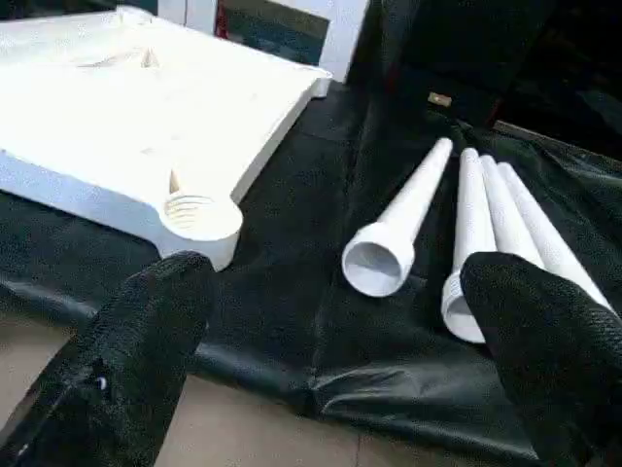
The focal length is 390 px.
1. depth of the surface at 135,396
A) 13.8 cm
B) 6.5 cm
B
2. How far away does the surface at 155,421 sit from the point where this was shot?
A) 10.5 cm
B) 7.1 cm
B
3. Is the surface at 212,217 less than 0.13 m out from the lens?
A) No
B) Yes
A
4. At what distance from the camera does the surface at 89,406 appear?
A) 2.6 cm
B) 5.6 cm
B
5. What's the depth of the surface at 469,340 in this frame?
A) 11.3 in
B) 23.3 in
A
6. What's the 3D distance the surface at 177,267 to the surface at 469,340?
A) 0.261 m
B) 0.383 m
A
